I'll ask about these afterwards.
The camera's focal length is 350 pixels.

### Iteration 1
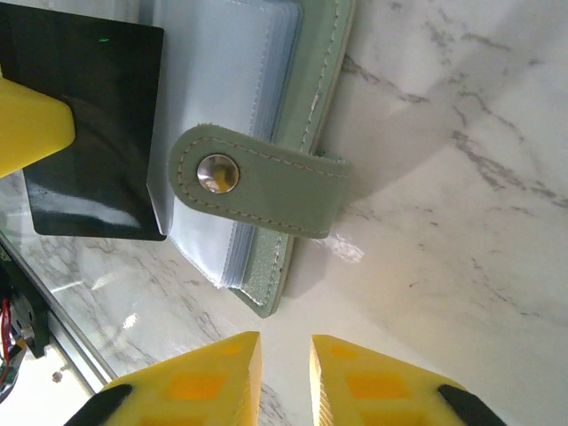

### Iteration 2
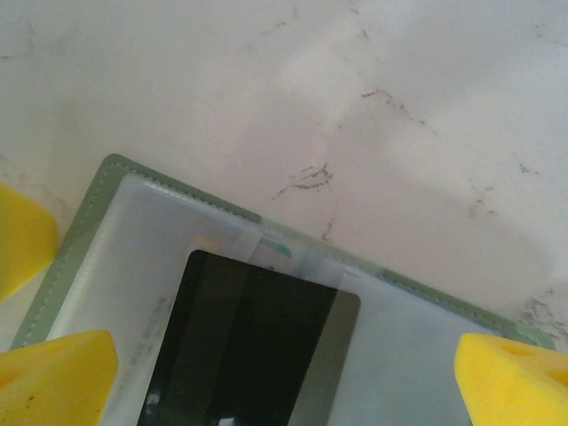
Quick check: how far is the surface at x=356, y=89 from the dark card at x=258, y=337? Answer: 9.2 cm
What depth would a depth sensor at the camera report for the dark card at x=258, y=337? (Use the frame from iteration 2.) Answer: 11.1 cm
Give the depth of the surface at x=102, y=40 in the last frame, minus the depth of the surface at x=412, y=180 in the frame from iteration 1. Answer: 4.2 cm
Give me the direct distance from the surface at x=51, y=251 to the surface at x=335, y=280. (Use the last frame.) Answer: 9.7 cm
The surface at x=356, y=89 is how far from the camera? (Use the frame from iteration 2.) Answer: 12.5 cm
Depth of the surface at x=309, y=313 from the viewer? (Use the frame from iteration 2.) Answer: 11.3 cm
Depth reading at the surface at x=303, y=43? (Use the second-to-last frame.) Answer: 9.5 cm
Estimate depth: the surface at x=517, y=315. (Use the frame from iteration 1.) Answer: 8.0 cm
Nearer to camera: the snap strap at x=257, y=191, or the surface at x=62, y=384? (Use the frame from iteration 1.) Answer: the snap strap at x=257, y=191
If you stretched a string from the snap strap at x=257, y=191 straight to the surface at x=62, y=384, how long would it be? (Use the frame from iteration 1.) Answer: 36.4 cm
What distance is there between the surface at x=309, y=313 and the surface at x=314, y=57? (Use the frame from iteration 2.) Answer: 9.0 cm
